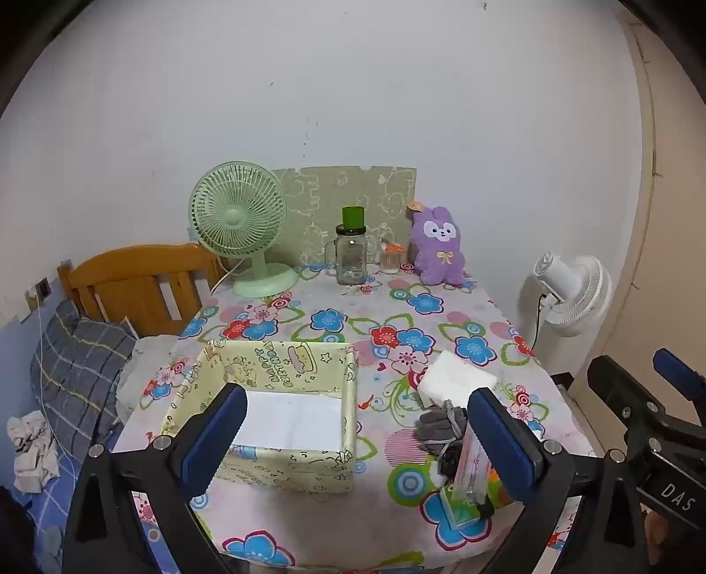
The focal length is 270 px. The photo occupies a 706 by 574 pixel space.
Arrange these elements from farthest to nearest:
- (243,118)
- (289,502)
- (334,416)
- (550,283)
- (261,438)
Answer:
(550,283)
(243,118)
(334,416)
(261,438)
(289,502)

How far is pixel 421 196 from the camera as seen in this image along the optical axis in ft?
2.29

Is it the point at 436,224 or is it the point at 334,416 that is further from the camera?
the point at 436,224

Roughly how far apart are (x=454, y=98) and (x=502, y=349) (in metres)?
0.66

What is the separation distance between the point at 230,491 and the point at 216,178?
1.720 ft

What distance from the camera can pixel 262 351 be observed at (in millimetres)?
326

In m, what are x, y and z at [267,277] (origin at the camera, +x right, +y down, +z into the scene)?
(-0.224, -0.078, 0.665)

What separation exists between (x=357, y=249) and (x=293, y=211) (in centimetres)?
23.0

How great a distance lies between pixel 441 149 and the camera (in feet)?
2.05

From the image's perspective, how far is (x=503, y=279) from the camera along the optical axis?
2.749 feet

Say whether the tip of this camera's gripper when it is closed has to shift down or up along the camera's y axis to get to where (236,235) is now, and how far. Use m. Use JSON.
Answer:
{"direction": "up", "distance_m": 0.183}

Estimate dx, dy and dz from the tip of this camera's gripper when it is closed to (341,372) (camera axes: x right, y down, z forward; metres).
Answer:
(-0.017, 0.046, 0.206)

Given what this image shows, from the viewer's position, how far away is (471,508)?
20.1 centimetres

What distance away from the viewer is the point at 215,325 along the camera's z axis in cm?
52.8

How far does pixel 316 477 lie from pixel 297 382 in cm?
14.8

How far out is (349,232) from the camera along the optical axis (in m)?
0.60

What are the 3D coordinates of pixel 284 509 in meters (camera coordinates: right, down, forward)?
(-0.077, 0.217, 0.228)

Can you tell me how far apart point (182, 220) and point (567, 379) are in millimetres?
1932

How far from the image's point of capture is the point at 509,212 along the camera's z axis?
0.72 m

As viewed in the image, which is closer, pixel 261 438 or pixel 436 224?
pixel 261 438

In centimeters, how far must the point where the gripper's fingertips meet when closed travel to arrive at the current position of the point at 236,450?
15.3

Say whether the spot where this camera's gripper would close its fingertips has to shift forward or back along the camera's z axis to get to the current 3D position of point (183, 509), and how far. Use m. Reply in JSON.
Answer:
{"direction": "back", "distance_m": 0.090}

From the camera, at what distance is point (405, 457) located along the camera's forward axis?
289 mm

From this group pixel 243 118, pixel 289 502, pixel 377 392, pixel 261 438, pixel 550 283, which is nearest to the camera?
pixel 289 502

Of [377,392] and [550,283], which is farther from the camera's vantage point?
[550,283]

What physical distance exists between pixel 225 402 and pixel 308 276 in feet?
2.12

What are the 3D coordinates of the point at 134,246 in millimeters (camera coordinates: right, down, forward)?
(-757, -212, 683)
